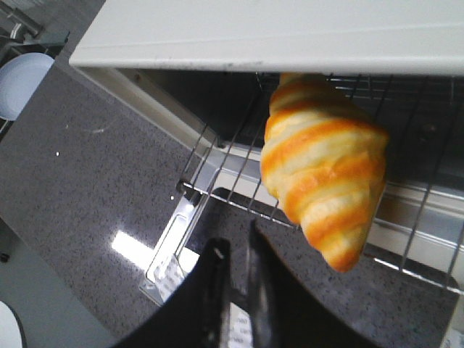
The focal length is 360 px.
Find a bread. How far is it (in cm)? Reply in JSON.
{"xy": [322, 154], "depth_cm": 20.1}
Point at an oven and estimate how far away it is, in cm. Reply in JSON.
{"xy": [189, 54], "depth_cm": 17.3}
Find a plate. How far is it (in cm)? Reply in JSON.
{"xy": [23, 72], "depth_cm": 102.0}
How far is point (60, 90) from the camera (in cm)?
77.4
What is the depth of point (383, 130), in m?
0.21
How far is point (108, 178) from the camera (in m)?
0.53
